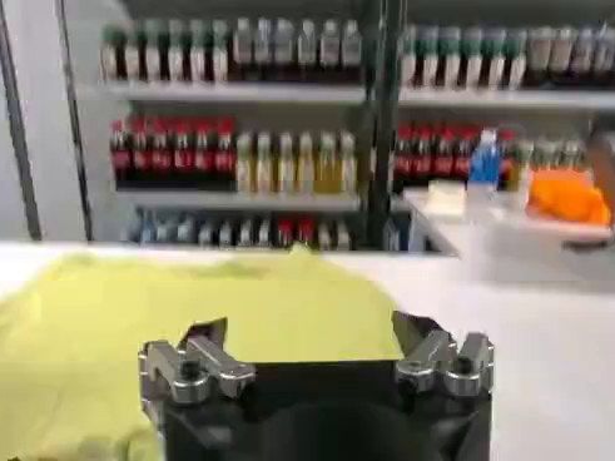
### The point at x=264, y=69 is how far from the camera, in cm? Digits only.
132.0

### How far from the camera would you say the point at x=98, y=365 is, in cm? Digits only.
35.3

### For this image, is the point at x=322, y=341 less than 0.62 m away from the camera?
Yes

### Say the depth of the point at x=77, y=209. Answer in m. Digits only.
2.094

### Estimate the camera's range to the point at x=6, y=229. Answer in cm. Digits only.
213.9

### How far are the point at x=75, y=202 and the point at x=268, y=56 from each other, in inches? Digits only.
54.1

